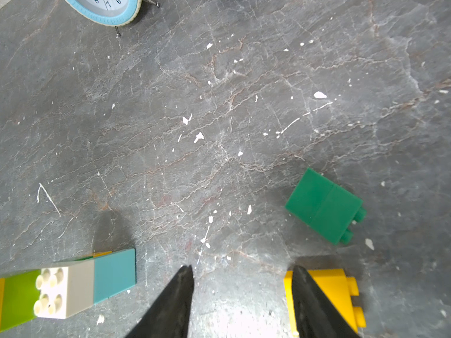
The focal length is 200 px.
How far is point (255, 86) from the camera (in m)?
0.18
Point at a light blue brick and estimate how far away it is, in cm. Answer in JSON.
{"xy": [115, 266], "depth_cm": 17.5}
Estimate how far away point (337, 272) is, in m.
0.13
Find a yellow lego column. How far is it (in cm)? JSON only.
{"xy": [338, 286], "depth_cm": 12.1}
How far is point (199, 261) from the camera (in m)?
0.17
